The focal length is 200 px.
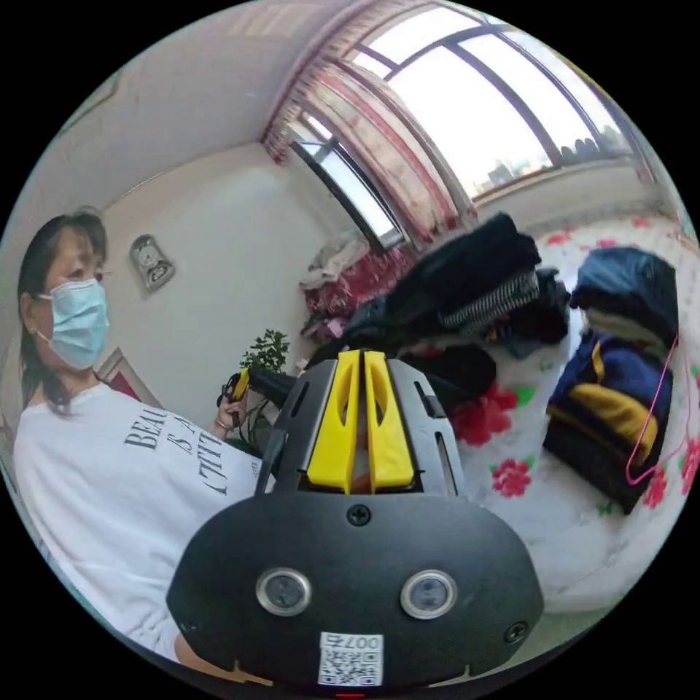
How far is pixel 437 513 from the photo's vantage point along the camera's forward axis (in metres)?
0.043

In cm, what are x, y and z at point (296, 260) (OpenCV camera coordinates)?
(-46.9, -88.3, 172.7)

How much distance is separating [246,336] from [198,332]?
1.229ft

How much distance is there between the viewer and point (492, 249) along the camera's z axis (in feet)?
1.399

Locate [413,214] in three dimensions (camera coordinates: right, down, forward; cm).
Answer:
(55.7, -120.5, 143.2)

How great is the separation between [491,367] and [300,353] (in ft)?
4.742

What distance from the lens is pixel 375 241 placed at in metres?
1.545

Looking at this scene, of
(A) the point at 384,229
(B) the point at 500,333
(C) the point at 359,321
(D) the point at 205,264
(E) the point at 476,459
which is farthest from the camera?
(A) the point at 384,229

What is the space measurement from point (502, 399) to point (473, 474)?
0.210 metres

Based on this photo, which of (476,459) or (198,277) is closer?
(476,459)

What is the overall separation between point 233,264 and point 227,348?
2.255 feet

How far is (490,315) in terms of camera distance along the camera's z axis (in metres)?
0.521

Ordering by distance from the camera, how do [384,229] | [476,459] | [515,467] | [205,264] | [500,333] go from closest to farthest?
[515,467]
[476,459]
[500,333]
[205,264]
[384,229]

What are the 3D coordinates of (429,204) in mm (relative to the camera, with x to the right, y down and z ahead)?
(666, -1237, 1316)

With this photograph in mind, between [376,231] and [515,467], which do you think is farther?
[376,231]

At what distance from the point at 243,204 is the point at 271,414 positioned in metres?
1.833

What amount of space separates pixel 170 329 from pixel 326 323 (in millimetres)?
1206

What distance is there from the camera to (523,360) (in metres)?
0.470

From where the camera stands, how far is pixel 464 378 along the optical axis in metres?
0.572

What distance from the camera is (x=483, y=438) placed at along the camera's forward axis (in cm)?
39.8

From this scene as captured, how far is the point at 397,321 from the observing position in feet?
3.006

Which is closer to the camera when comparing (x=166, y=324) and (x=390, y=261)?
(x=166, y=324)

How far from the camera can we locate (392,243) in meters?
1.640
